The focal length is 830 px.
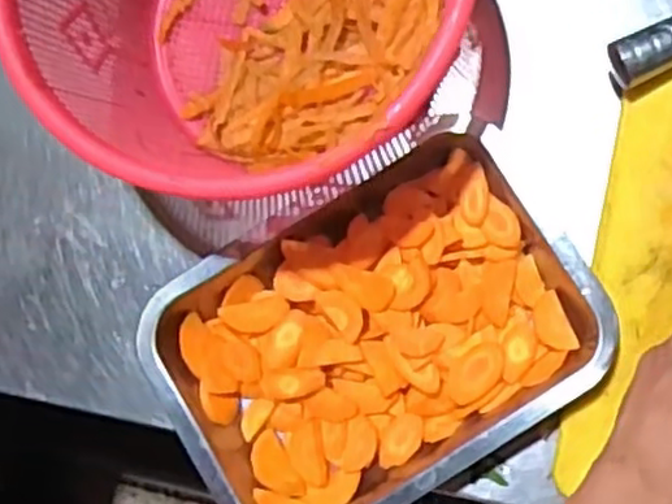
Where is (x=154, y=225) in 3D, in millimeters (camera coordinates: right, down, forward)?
(-116, -18, 574)

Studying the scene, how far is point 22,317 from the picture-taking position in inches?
23.21

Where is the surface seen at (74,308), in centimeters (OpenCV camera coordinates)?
(-16.7, 3.7, 58.4)

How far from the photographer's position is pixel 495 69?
0.54m

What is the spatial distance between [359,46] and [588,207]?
183mm

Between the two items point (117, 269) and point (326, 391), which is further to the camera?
point (117, 269)

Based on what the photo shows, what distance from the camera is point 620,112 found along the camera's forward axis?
1.654ft

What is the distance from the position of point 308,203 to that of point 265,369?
0.10 metres

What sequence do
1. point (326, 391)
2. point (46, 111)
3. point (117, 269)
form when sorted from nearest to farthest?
point (46, 111) → point (326, 391) → point (117, 269)

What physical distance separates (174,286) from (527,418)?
0.758 feet

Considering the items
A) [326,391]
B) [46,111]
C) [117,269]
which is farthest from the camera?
[117,269]

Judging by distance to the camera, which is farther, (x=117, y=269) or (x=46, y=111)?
(x=117, y=269)

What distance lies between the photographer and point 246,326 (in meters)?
0.54

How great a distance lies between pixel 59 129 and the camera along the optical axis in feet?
1.48

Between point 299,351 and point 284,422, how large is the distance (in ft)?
0.16

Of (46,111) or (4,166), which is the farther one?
(4,166)

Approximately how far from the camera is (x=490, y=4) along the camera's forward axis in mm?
538

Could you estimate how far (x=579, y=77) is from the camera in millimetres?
526

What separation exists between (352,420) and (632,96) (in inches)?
10.42

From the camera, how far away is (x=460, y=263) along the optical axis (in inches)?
19.90

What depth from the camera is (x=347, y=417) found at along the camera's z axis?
515 mm

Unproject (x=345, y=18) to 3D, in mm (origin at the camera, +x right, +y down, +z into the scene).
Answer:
(9, -150, 540)

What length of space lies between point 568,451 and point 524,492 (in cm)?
4.0
